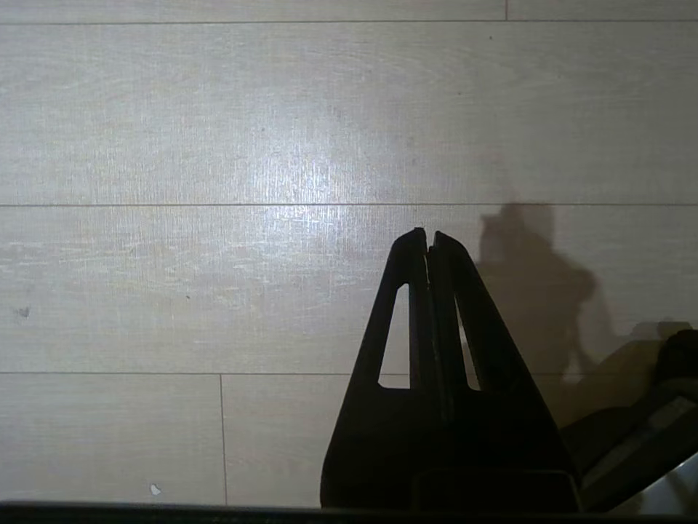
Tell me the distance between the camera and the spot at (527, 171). Somewhere near 51.1 cm.
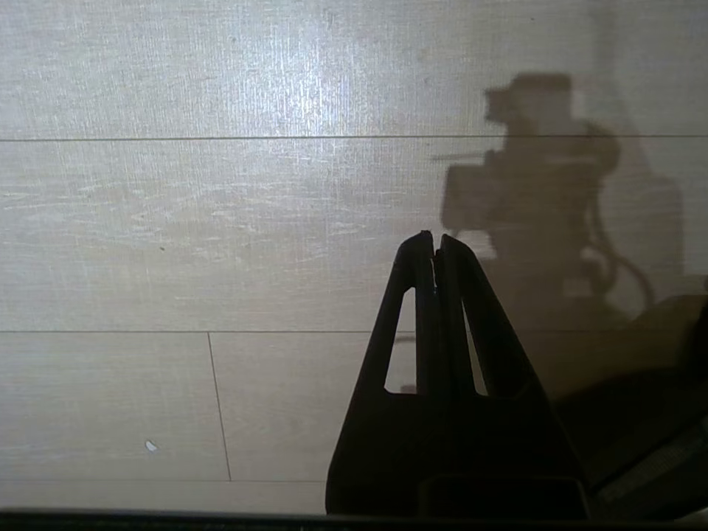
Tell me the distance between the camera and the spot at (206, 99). Somewhere near 43.8 cm.
